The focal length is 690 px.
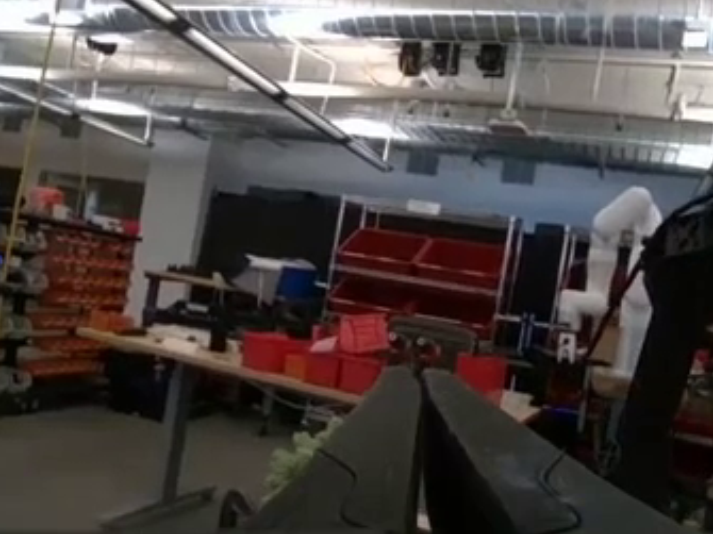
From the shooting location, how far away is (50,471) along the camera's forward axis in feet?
10.498

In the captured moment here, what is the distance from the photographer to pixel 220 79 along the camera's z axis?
5.180m

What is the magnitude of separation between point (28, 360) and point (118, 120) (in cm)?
221.5

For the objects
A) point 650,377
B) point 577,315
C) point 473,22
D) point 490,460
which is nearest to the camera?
point 490,460

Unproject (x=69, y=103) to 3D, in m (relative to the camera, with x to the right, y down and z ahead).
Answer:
(-2.204, -1.254, 5.344)

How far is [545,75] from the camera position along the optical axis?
14.560 feet

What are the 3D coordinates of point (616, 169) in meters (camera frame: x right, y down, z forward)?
(1.841, -0.691, 4.861)

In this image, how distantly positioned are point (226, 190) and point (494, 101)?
6.994 feet

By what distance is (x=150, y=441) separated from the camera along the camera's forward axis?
3876mm

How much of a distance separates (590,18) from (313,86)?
2111 millimetres

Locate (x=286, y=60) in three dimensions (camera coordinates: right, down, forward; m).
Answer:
(-0.496, -1.461, 4.940)

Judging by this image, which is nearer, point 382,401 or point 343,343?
point 382,401

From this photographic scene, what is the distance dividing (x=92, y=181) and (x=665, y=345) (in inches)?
210.02

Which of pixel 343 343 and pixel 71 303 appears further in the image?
pixel 71 303

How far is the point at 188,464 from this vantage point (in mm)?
3440

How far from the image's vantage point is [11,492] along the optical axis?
292.4 centimetres

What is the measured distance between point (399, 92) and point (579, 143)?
128.0 cm

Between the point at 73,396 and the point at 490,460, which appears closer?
the point at 490,460

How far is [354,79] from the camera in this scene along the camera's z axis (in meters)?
4.938

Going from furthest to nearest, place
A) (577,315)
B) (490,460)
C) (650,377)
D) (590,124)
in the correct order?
(590,124) > (577,315) > (650,377) > (490,460)

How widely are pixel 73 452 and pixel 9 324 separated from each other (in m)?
0.916

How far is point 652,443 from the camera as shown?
2.174ft

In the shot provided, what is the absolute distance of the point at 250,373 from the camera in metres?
2.404
